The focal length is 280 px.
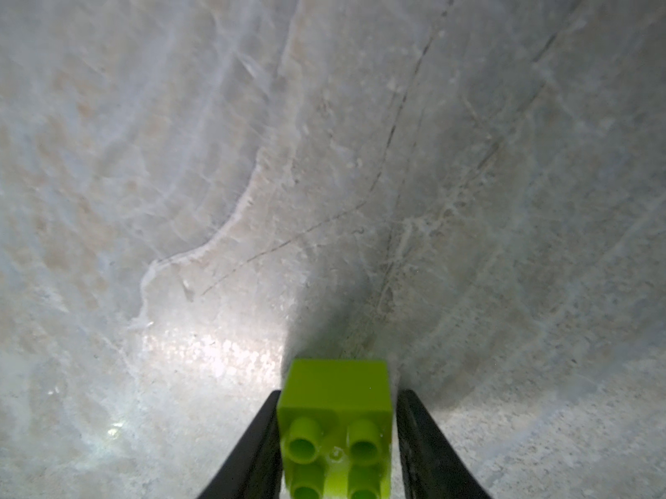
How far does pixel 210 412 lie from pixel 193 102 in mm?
101

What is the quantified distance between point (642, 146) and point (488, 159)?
3.9 centimetres

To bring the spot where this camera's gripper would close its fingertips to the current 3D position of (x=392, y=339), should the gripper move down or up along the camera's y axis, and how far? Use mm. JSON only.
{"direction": "up", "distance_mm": 22}

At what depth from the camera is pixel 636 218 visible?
0.252ft

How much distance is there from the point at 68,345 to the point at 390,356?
0.383ft

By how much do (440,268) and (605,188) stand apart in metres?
0.047

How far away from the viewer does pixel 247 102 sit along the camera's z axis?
76 mm

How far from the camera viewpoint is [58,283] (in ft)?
0.317

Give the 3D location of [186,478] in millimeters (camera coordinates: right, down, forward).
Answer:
(-61, 89, 119)

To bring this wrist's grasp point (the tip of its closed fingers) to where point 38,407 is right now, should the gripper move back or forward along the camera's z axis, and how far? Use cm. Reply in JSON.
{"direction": "forward", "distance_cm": 1.8}

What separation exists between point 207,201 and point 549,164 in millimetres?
97

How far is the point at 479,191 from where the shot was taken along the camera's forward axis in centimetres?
7.8

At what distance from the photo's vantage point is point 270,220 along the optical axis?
0.085 meters

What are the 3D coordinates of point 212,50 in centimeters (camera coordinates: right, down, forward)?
(-3.2, -4.9, 7.3)

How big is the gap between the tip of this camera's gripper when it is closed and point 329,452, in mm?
24

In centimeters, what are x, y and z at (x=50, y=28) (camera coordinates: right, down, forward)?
(-7.5, -5.5, 7.5)

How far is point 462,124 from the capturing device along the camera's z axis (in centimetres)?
7.4

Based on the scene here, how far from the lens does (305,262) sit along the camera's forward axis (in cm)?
8.8

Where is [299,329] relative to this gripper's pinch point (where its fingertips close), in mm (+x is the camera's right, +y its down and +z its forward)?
(-13, -25, -1)

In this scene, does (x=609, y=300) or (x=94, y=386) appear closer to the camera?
(x=609, y=300)

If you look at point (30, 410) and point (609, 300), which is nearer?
point (609, 300)

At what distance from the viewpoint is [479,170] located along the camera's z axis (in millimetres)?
76

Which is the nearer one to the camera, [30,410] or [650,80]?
[650,80]

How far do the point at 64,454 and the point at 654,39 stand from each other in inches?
9.23

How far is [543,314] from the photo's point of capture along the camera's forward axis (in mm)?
87
